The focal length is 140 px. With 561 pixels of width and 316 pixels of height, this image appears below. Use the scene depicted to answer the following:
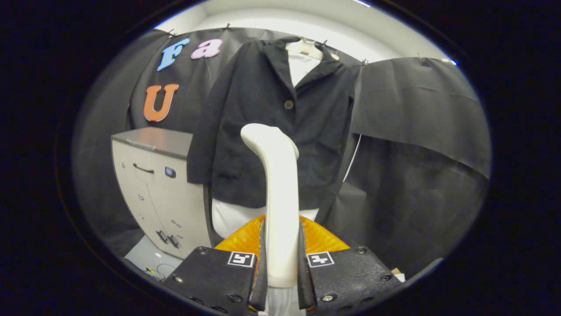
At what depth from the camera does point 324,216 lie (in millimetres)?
1039

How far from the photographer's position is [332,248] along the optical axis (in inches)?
2.91

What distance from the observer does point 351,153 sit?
39.32 inches

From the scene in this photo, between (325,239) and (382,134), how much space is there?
0.81m

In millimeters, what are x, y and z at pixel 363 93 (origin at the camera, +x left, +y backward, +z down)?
(-587, -817, -566)

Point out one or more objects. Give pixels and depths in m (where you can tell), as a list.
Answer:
- dark button-front jacket (263, 119): 0.340 m
- white hanger (304, 47)
- grey cabinet (155, 184)
- white garment (300, 66): 0.340 m
- garment steamer (276, 184): 0.125 m

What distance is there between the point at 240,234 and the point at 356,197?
99.3cm

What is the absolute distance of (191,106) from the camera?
67.2 centimetres

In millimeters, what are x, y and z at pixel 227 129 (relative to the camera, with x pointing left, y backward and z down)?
(139, -321, -85)

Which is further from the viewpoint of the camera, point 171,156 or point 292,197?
point 171,156

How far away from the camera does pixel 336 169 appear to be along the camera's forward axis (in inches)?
18.07

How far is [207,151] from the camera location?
327mm

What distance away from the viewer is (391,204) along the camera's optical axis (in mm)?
595

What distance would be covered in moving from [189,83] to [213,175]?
2.565ft

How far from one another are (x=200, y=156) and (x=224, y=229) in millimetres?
271

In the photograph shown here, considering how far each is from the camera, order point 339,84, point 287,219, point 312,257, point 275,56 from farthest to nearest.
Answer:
point 339,84
point 275,56
point 287,219
point 312,257

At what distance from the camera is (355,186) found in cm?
93.5

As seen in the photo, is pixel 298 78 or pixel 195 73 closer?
pixel 298 78
